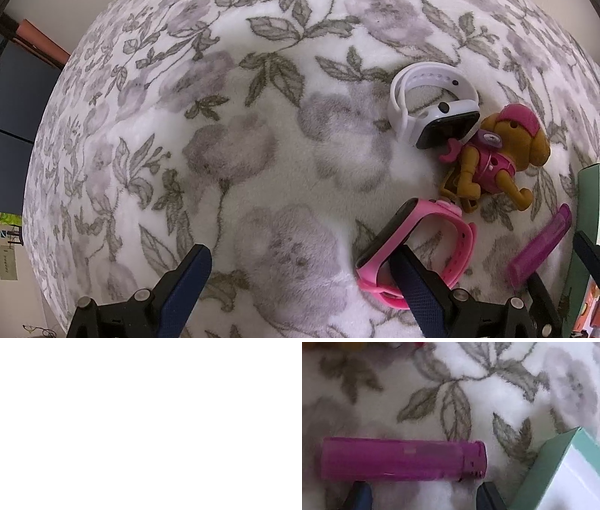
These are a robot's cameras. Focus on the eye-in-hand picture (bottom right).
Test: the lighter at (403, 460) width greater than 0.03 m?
no
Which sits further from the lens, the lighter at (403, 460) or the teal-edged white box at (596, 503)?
the teal-edged white box
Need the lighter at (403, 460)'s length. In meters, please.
0.079 m
